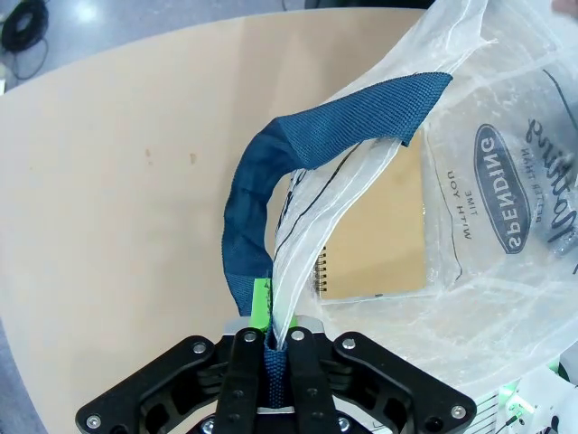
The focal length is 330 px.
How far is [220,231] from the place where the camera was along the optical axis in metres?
0.387

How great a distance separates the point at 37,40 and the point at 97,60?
1.139 m

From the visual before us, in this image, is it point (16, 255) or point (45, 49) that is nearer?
point (16, 255)

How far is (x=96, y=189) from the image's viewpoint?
14.60 inches

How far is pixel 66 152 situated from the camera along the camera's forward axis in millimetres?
366

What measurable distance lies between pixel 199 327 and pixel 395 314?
0.801 feet

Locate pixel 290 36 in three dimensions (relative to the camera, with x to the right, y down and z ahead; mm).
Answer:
(2, -251, 396)

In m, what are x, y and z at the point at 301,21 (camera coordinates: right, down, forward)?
(0.017, -0.279, 0.397)

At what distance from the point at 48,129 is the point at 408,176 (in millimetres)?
493

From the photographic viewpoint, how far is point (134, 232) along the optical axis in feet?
1.234

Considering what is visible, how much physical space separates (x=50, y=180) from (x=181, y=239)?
213 millimetres

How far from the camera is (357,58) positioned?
1.328 ft

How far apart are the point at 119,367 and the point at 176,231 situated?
20.8 cm

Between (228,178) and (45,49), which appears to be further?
(45,49)

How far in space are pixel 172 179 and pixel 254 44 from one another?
0.208m

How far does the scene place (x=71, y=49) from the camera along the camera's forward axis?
965 mm

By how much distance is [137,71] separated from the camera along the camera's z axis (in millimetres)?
376

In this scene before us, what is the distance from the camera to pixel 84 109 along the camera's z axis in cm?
36.8

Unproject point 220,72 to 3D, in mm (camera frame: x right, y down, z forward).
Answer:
(-88, -192, 387)

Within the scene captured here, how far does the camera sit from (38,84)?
0.358 meters

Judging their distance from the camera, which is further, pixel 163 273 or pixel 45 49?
pixel 45 49
